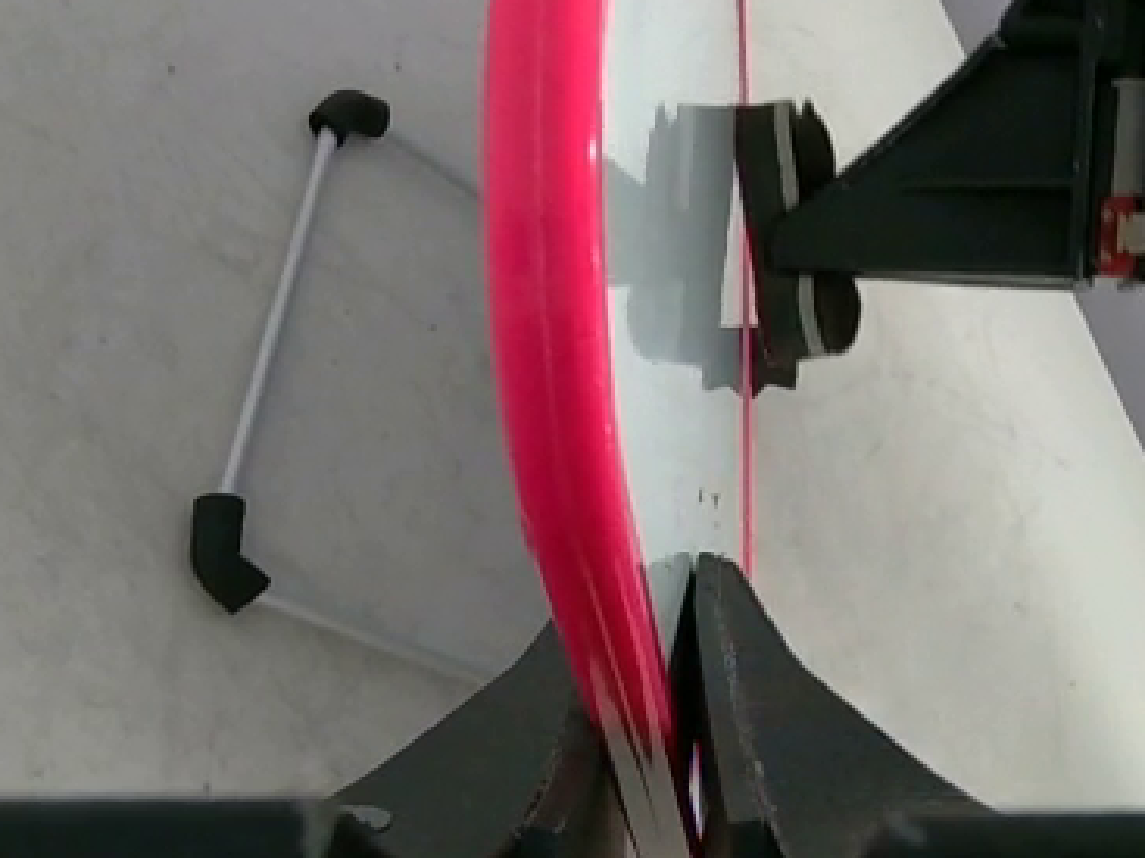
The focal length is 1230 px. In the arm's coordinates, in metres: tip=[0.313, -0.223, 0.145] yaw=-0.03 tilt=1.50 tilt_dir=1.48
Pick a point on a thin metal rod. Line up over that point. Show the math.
Thin metal rod: at (329, 145)
Going straight down, the gripper lands at: (162, 831)
Error right in the picture ≈ 0.000 m
Error up in the picture ≈ 0.188 m
Picture right, in the arm's axes = (cos(yaw), sin(yaw)) = (cos(-0.03), sin(-0.03)) = (1.000, -0.030)
Picture up, in the arm's axes = (-sin(yaw), cos(yaw)) = (0.030, 1.000)
Move = error right × picture right + error up × picture up = 0.000 × (1.000, -0.030) + 0.188 × (0.030, 1.000) = (0.006, 0.188) m
New position = tip + move = (0.313, -0.223) + (0.006, 0.188) = (0.319, -0.035) m
Distance to move = √(0.006² + 0.188²) = 0.188 m
Lined up before moving (within 0.02 m)? 0.188 ≥ 0.02, so no
